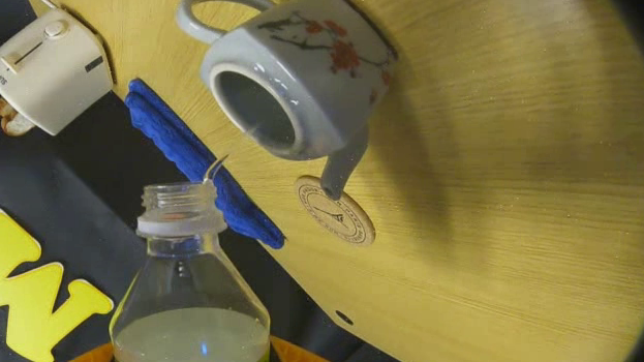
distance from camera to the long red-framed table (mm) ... no long red-framed table in this image
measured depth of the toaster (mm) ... 258
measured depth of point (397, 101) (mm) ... 165
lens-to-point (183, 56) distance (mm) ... 261
